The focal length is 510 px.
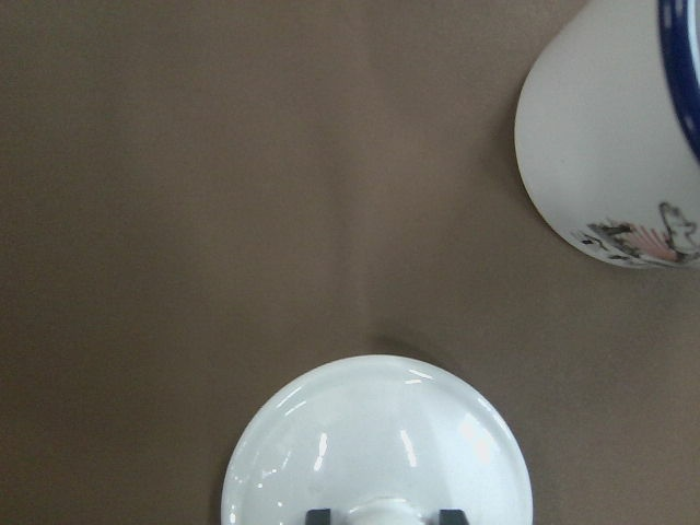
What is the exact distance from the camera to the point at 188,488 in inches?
7.38

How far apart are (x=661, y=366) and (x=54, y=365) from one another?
22.7 cm

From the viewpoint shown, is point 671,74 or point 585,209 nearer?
point 671,74

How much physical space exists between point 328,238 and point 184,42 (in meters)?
0.089

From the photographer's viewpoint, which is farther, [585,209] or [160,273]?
[160,273]

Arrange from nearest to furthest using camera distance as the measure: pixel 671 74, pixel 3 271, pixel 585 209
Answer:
pixel 671 74, pixel 585 209, pixel 3 271

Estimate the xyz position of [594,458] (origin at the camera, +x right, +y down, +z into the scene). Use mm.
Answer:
(93, 74, 193)

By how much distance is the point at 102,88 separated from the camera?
0.608ft

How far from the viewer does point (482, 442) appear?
0.570ft

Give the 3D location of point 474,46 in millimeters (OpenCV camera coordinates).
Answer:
(46, -82, 190)

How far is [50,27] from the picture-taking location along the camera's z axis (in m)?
0.184

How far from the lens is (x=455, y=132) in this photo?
0.625 feet

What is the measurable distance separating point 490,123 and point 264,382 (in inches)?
5.06

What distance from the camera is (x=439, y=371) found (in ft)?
0.579

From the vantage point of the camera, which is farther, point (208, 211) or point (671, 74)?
point (208, 211)

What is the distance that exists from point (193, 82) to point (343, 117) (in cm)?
5.7

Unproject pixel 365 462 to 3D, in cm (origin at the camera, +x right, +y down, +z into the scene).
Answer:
(0.5, 6.6, 17.0)

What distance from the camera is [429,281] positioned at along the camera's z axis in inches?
7.50

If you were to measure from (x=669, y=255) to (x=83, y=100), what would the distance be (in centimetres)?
20.2

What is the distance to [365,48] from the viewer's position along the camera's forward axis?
18.9cm

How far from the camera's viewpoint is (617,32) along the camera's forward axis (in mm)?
117

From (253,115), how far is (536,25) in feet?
0.365

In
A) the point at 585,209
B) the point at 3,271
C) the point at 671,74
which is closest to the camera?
the point at 671,74
